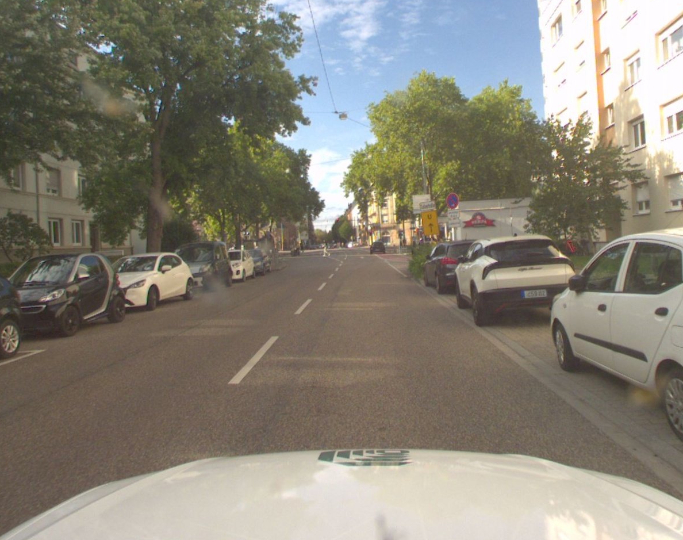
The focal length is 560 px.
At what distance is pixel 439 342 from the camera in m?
8.55

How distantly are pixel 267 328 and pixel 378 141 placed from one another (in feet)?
170

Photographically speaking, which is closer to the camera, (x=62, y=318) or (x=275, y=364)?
(x=275, y=364)

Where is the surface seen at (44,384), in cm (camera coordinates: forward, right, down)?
(648, -334, 126)

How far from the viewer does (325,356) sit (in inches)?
304

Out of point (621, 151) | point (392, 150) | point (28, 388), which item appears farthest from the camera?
point (392, 150)

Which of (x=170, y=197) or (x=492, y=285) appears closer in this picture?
(x=492, y=285)

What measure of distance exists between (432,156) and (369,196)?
1427 cm

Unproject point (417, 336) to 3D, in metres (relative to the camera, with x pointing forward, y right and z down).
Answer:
(9.10, 1.25, 1.05)

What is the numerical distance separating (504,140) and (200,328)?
5012 cm

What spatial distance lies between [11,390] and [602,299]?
6274 mm

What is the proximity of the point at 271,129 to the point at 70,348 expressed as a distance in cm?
1765

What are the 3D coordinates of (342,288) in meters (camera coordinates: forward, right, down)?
(18.89, 0.07, 0.59)

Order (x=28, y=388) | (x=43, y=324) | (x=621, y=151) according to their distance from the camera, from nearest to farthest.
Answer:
(x=28, y=388) < (x=43, y=324) < (x=621, y=151)

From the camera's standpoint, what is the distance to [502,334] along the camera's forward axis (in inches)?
358

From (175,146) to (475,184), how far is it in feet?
116

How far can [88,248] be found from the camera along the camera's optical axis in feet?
125

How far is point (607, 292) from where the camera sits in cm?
520

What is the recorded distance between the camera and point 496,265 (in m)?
9.36

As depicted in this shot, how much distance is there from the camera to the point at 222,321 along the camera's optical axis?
37.4 ft

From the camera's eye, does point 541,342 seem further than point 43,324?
No

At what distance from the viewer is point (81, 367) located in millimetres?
7251

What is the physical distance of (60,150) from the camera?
14.1 m
